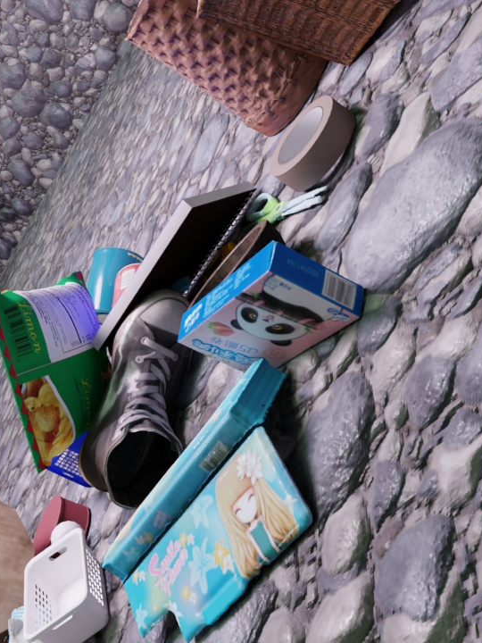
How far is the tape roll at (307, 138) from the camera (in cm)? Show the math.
Edge pixels: (342, 104), (283, 183)
Actual size parallel to the image plane: about 9.8 cm
Apparent size = sqrt((342 - 283)^2 + (183 - 104)^2) = 99 px
Focal length: about 820 px
Depth = focal length * actual size / apparent size = 820 * 9.8 / 99 = 81.2 cm
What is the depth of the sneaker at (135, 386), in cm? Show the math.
Edge pixels: (177, 292), (115, 503)
Actual size parallel to the image plane: about 23.3 cm
Apparent size = sqrt((177 - 115)^2 + (503 - 292)^2) = 220 px
Depth = focal length * actual size / apparent size = 820 * 23.3 / 220 = 86.8 cm
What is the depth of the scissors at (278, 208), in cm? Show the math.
Edge pixels: (247, 210), (323, 202)
Actual size parallel to the image plane: about 7.9 cm
Apparent size = sqrt((323 - 247)^2 + (210 - 202)^2) = 76 px
Depth = focal length * actual size / apparent size = 820 * 7.9 / 76 = 85.2 cm
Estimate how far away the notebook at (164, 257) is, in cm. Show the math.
Edge pixels: (250, 183), (95, 348)
Actual size parallel to the image plane: about 26.1 cm
Apparent size = sqrt((250 - 95)^2 + (348 - 183)^2) = 226 px
Depth = focal length * actual size / apparent size = 820 * 26.1 / 226 = 94.7 cm
